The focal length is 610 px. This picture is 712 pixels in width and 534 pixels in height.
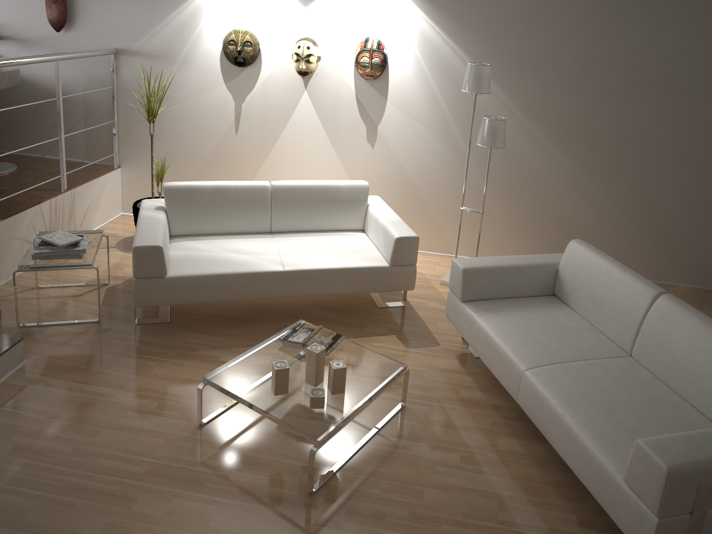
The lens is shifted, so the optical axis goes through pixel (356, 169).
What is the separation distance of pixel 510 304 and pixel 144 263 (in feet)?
6.97

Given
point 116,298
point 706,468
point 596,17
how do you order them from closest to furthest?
point 706,468
point 116,298
point 596,17

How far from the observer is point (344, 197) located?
445 centimetres

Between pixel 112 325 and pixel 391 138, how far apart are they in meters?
2.51

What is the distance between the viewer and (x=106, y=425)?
287 centimetres

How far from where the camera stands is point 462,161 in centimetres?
497

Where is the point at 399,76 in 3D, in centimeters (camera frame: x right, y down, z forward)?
(35, -75, 488)

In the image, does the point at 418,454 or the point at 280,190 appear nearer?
the point at 418,454

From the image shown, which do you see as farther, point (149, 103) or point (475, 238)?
point (475, 238)

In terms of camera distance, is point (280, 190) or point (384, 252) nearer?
point (384, 252)

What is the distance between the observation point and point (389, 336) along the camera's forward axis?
383 centimetres

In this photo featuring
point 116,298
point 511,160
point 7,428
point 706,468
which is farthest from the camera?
point 511,160

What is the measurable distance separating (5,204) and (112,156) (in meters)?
1.23

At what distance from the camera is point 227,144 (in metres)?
5.27

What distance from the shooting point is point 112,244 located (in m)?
4.91

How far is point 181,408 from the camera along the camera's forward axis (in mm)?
3026

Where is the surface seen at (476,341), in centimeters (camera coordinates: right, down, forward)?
(66, 94, 333)

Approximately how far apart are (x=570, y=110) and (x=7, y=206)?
13.8ft

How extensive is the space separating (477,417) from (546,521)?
663 millimetres

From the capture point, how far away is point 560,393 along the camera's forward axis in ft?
8.89

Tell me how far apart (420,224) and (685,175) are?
2.09 m

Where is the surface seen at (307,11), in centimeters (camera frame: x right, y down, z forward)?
(-39, -127, 488)

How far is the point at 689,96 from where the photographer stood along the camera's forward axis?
4.56 m
